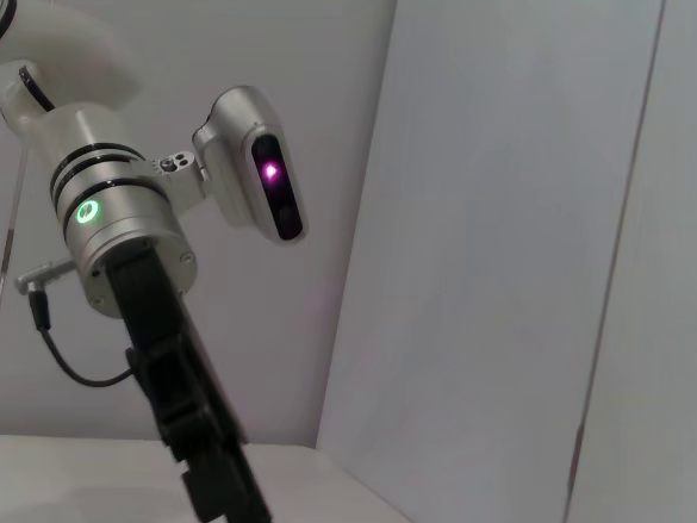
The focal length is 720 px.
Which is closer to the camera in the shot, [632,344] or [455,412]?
[632,344]

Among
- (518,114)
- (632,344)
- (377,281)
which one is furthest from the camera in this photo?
(377,281)

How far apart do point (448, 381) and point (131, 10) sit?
0.48m

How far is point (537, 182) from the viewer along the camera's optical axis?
1.964 feet

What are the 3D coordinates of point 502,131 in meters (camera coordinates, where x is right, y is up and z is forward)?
(0.138, 0.116, 0.647)

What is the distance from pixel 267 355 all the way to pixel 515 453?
1.148 feet

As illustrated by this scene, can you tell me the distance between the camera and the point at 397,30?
832 mm

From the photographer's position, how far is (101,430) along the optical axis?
0.76 meters

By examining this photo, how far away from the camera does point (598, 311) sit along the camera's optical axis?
52.8 cm

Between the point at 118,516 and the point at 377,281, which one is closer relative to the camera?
the point at 118,516

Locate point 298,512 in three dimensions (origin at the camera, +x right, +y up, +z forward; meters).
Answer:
(-0.045, -0.228, 0.658)

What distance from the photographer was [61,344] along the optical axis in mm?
730

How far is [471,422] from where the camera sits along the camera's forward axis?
0.64m

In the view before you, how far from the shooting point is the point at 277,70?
31.82 inches

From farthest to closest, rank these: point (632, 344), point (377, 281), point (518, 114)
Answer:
point (377, 281) → point (518, 114) → point (632, 344)

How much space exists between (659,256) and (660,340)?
56mm

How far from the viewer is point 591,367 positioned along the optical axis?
52.7 centimetres

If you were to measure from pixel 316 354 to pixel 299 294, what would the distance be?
79 millimetres

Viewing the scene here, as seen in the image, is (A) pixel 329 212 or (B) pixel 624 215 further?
(A) pixel 329 212

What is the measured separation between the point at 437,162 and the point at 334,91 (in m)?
0.19

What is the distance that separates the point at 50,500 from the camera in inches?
23.39

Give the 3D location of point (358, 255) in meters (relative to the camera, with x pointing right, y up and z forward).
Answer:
(0.011, 0.007, 0.843)

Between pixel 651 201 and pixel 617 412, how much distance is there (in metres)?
0.15
